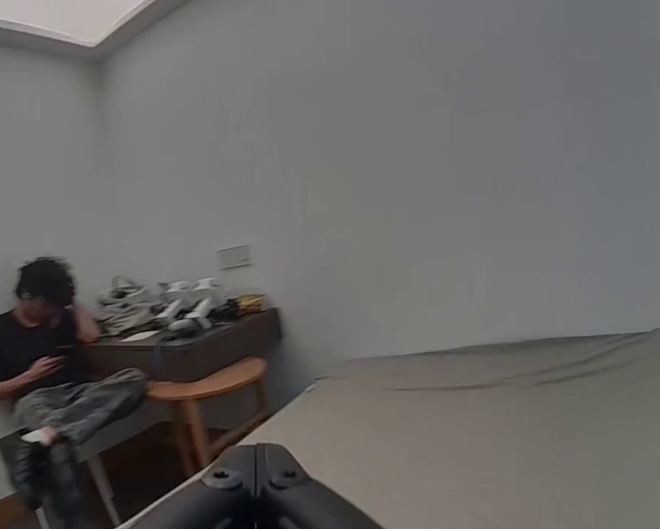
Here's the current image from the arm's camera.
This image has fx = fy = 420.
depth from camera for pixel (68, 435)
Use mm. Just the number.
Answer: 1017
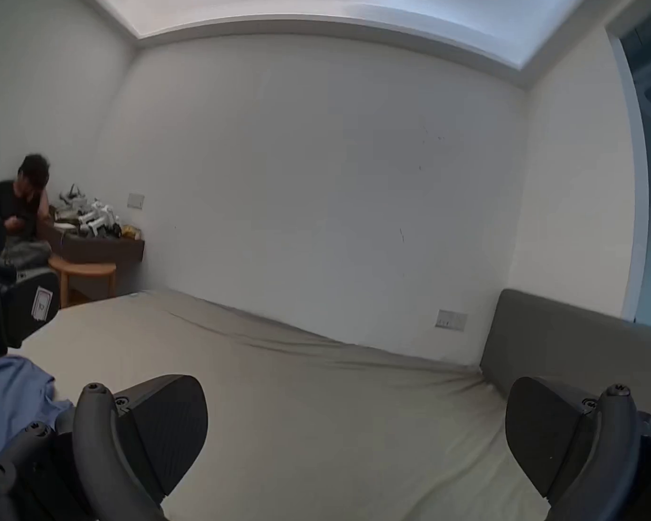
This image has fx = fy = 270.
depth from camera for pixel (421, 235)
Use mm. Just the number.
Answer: 1370
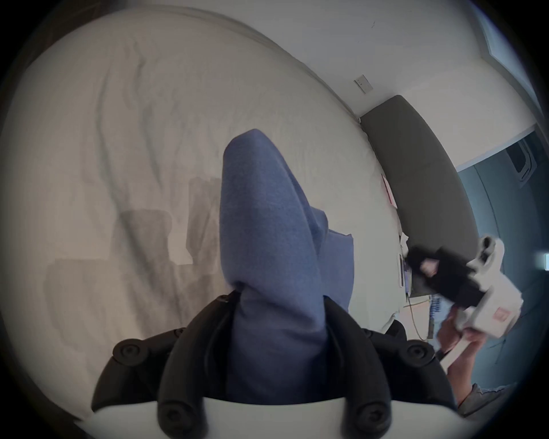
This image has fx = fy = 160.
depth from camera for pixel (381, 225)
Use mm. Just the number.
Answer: 497
